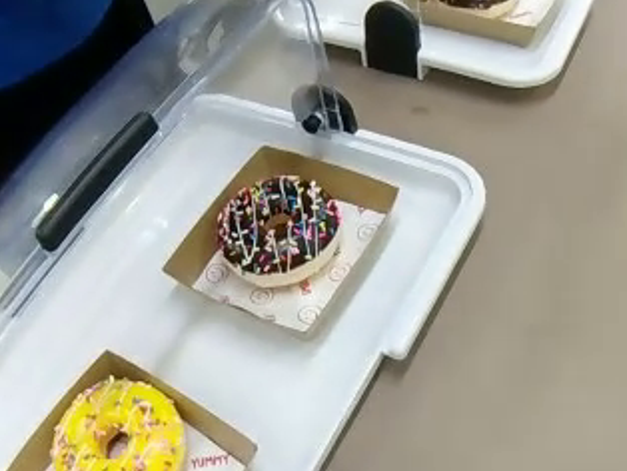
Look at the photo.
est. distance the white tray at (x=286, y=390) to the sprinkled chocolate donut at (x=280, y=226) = 12.3 cm
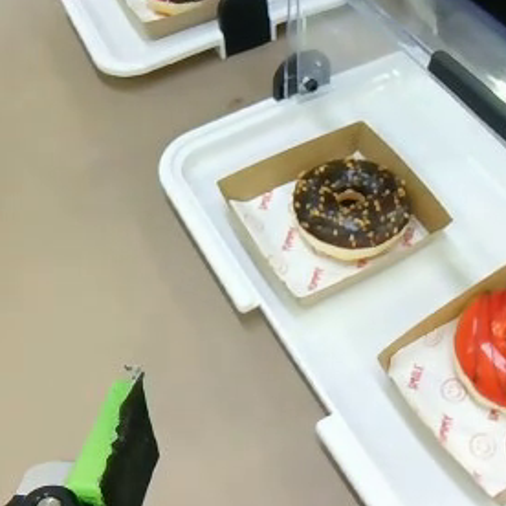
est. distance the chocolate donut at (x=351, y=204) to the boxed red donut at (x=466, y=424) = 18.8 cm
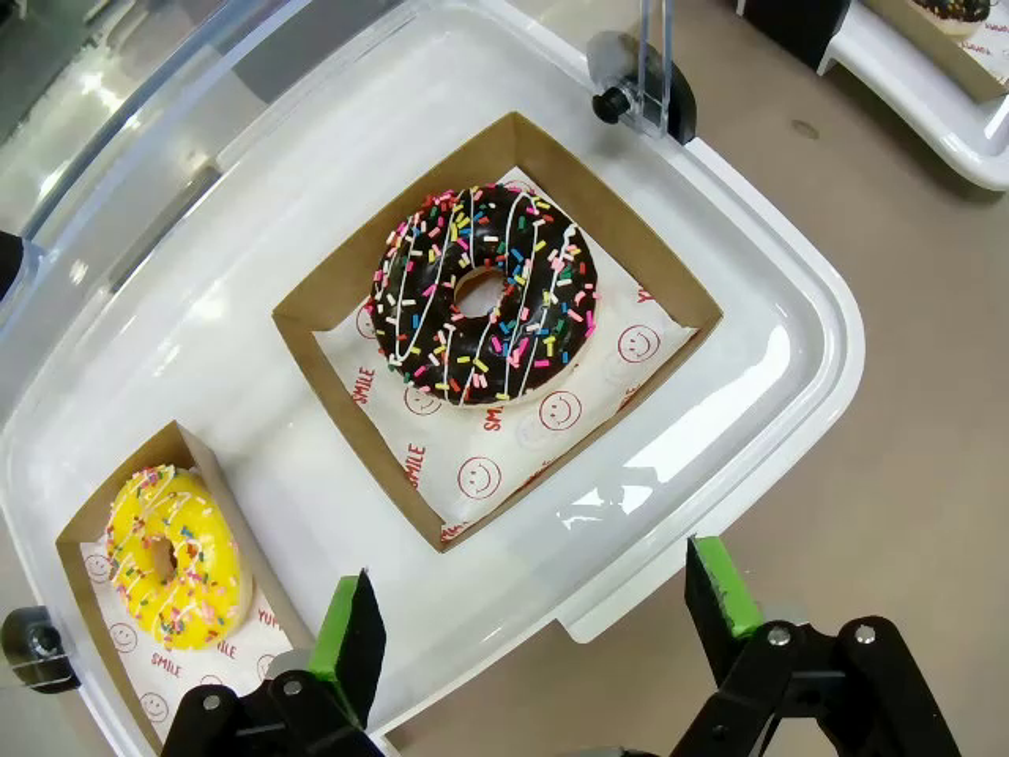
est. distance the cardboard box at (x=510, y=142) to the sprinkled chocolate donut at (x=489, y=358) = 10.5 cm
